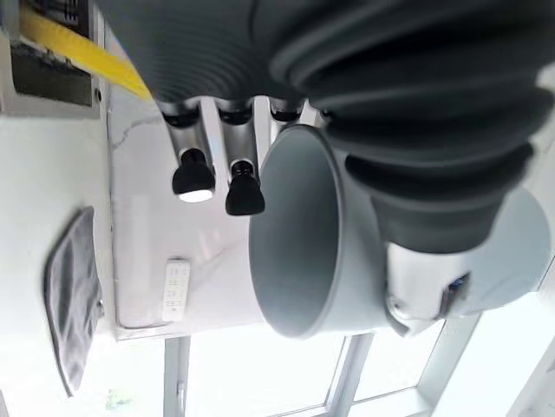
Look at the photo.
In this photo, of the spot at (63, 199) and the spot at (366, 341), the one closer to the camera is the spot at (63, 199).
The estimated depth of the spot at (229, 104) from the camera is 10.2 cm.
In the depth comparison of the spot at (241, 140) and the spot at (135, 118), the closer one is the spot at (241, 140).
The camera is separated from the spot at (157, 387) by 96.3 cm.
The depth at the spot at (151, 41) is 6.4 cm.
The Euclidean distance from the spot at (366, 341) to the spot at (135, 118) measures 112.9 cm.
